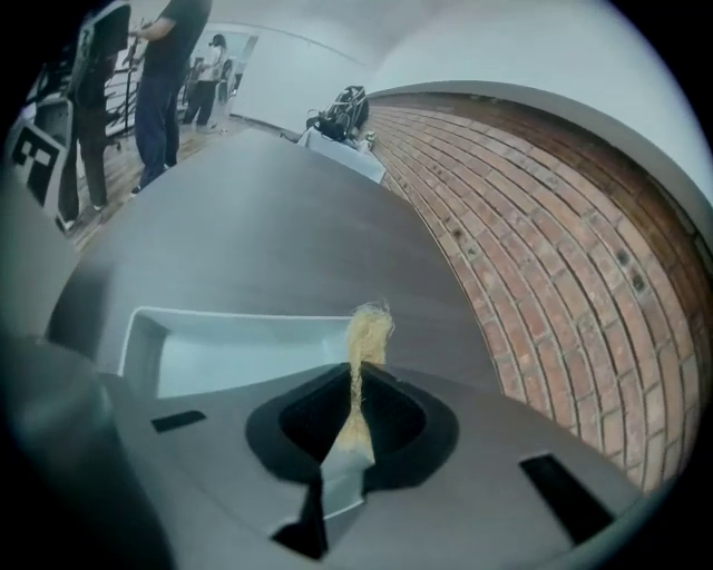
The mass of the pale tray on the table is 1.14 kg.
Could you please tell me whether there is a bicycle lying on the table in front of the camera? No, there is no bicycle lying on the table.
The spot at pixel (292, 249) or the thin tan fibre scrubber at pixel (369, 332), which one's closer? thin tan fibre scrubber at pixel (369, 332)
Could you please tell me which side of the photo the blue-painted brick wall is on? It's on the right, but it's reddish-brown, not blue.
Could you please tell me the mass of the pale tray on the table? The mass of the pale tray is 1.14 kg.
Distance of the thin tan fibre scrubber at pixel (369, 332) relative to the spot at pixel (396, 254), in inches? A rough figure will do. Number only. 11
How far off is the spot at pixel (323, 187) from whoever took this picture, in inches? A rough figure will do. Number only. 15
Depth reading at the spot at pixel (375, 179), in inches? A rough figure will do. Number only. 43
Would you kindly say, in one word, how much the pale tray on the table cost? Unknown
